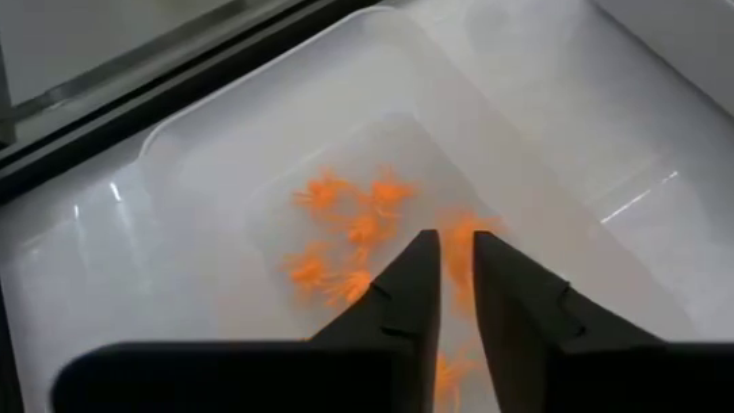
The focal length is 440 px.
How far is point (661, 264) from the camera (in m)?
0.202
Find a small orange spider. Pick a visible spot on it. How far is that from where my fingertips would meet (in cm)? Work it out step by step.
Where the fingertips would meet: pixel (457, 249), depth ≈ 11.0 cm
Small orange spider: pixel (306, 264), depth ≈ 21.6 cm
Forward = object depth − fingertip depth = 21.6 − 11.0 = 10.6 cm
Right of the fingertips ≈ -6.4 cm
Down from the fingertips ≈ 2.6 cm
Total distance = √(forward² + right² + down²) = √(10.6² + (-6.4)² + 2.6²) = 12.7 cm
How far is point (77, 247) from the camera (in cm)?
23.2
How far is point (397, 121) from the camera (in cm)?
24.7
